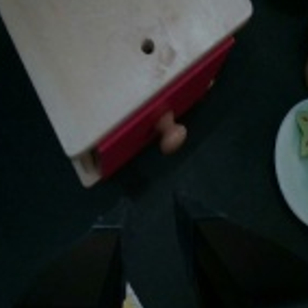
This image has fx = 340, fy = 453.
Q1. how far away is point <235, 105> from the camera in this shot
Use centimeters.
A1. Looks like 44.3 cm.

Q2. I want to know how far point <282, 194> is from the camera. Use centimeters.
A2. 41.9 cm, roughly.

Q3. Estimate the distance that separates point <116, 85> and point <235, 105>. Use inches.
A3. ~8.2 in

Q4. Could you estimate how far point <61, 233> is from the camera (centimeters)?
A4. 39.2 cm from the camera.

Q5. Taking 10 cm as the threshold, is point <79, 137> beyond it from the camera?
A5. Yes

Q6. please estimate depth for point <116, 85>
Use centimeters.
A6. Somewhere near 28.6 cm.

